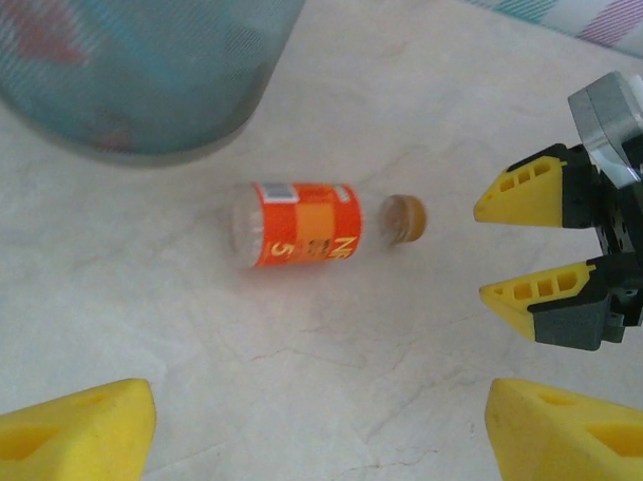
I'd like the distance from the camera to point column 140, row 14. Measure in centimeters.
19.3 cm

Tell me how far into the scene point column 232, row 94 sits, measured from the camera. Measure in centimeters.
28.3 cm

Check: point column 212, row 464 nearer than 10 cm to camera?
No

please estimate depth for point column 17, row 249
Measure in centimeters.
25.8 cm

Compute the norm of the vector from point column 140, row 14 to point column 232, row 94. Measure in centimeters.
9.4 cm

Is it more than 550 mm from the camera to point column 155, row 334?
No

